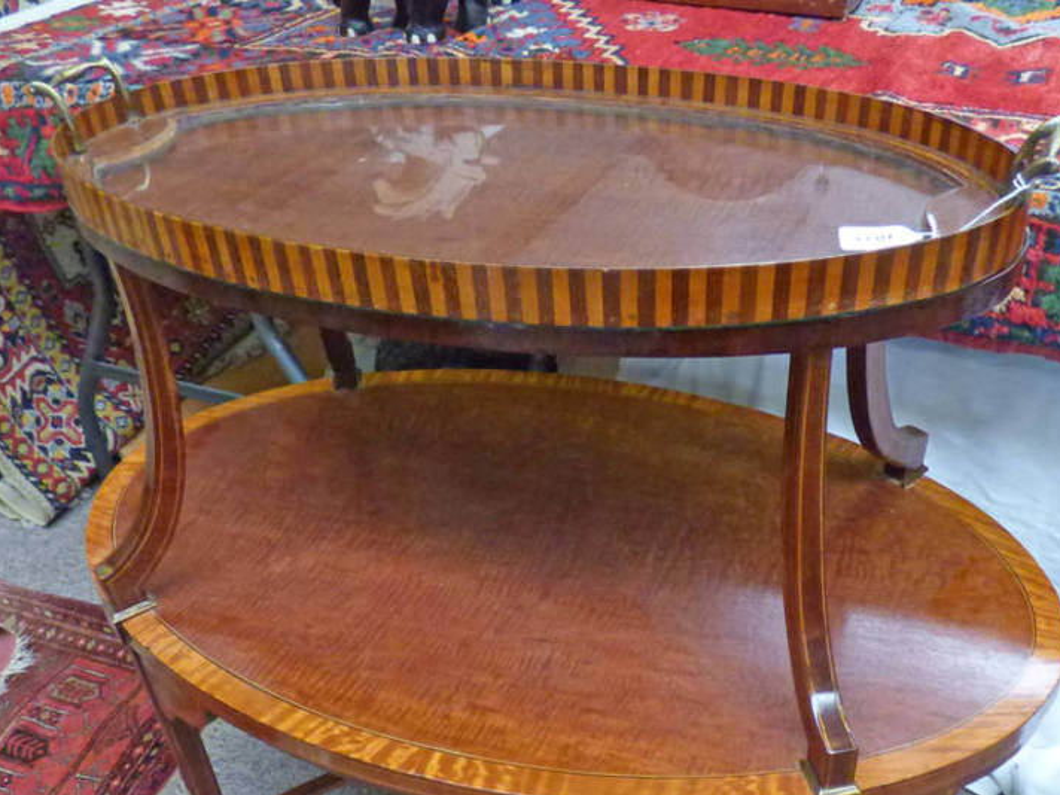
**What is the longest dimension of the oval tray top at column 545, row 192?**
29.9 in.

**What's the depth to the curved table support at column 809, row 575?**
46.3 in.

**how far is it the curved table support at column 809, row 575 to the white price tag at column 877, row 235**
9.6 in.

